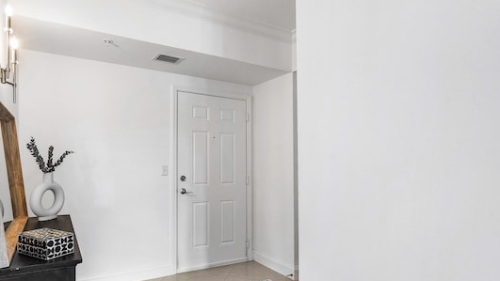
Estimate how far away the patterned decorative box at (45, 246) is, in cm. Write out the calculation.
Opposite edges: (17, 239), (74, 248)
Actual size: about 22.8 cm
Size in pixels = sqrt((74 - 17)^2 + (248 - 239)^2) = 58 px
Focal length: about 310 px
Depth = focal length * actual size / size in pixels = 310 * 22.8 / 58 = 121.9 cm
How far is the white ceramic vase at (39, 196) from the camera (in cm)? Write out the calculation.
Opposite edges: (46, 172), (46, 220)
Actual size: about 30.3 cm
Size in pixels = 220 - 172 = 48 px
Depth = focal length * actual size / size in pixels = 310 * 30.3 / 48 = 195.7 cm
